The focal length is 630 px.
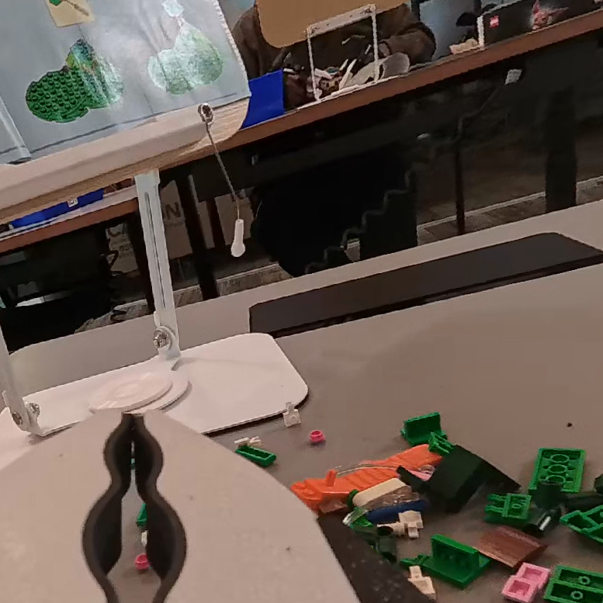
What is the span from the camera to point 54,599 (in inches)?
2.70

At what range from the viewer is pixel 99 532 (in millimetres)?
85

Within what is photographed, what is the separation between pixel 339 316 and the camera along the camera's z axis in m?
0.538

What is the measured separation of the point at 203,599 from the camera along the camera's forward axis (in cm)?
7.4

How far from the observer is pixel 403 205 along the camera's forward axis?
1.796 m

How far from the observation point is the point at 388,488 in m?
0.269
